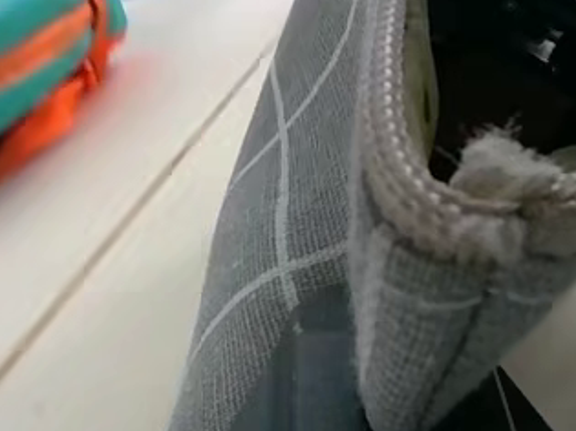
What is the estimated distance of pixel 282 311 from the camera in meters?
0.099

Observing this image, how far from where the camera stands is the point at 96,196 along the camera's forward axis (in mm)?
385

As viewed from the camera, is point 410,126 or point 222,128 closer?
point 410,126

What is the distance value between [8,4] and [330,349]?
447 mm

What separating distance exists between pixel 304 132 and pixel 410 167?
59 millimetres

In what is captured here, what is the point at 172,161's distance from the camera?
0.374 meters

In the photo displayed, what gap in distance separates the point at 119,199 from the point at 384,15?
308 mm

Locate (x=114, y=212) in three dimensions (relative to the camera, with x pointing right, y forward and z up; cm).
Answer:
(-8.5, 35.6, 0.1)

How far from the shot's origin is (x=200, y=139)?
381mm

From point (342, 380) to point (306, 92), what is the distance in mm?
66

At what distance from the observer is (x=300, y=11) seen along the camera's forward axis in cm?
14.2

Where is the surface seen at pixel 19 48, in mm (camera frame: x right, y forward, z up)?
(-162, 446, 100)

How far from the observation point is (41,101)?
461 mm

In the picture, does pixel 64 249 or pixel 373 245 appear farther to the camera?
pixel 64 249

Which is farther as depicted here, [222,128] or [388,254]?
[222,128]

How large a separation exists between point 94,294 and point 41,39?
0.739ft

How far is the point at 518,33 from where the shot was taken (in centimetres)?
12.6

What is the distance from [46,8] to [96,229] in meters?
0.192

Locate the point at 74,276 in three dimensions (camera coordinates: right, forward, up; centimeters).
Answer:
(-9.5, 32.1, -2.7)

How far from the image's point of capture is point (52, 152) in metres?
0.483

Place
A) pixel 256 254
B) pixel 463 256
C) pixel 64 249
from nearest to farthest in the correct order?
pixel 463 256
pixel 256 254
pixel 64 249

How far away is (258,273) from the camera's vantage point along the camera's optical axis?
0.354 ft

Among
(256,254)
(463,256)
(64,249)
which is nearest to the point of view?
(463,256)
